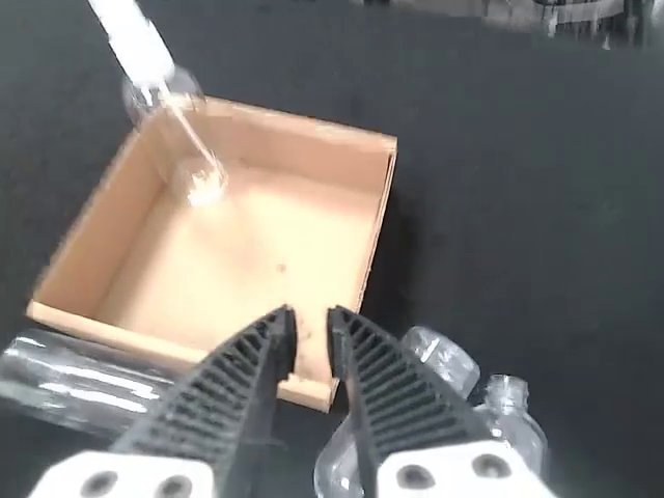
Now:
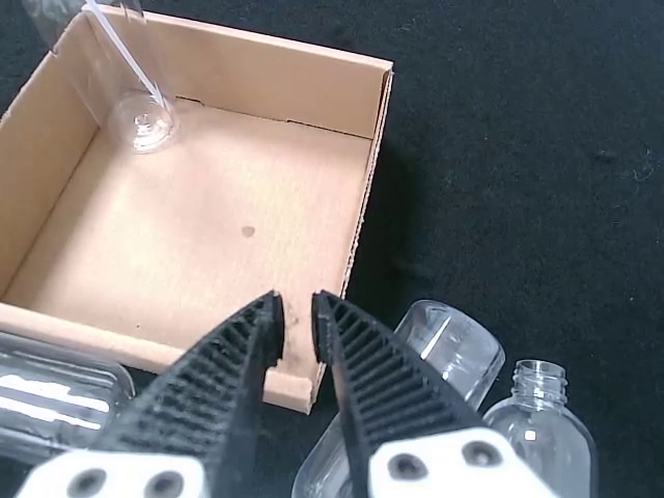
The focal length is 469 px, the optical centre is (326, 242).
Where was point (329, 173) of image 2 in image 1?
[346, 221]
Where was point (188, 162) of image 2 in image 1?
[234, 211]
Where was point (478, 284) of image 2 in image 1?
[466, 314]
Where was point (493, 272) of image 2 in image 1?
[478, 304]
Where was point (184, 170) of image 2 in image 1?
[231, 218]
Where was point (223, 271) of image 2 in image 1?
[261, 299]
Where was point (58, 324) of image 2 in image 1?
[144, 338]
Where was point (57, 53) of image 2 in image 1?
[141, 133]
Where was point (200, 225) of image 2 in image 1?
[243, 262]
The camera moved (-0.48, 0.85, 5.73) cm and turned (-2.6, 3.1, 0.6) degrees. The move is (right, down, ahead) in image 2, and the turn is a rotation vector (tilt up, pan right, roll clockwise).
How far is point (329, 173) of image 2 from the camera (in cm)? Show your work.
In image 1: (346, 221)
Lens distortion: small
With the camera's turn undone = (346, 221) rotated by (2.6, -3.1, -0.6) degrees = (320, 200)
Disparity in y = 200 - 173 = 27 px
Pixels from centre = 200 - 242 = -42 px
Depth = (focal length * move down - pixels from centre * move ahead) / disparity = (469 * 0.85 - (-42) * 5.73) / 27 = (398.65 - (-240.66)) / 27 = 639.31 / 27 = 23.7 cm
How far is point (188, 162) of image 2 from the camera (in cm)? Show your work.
In image 1: (234, 211)
Lens distortion: small
With the camera's turn undone = (234, 211) rotated by (2.6, -3.1, -0.6) degrees = (206, 190)
Disparity in y = 190 - 162 = 28 px
Pixels from centre = 190 - 242 = -52 px
Depth = (focal length * move down - pixels from centre * move ahead) / disparity = (469 * 0.85 - (-52) * 5.73) / 28 = (398.65 - (-297.96)) / 28 = 696.61 / 28 = 24.9 cm
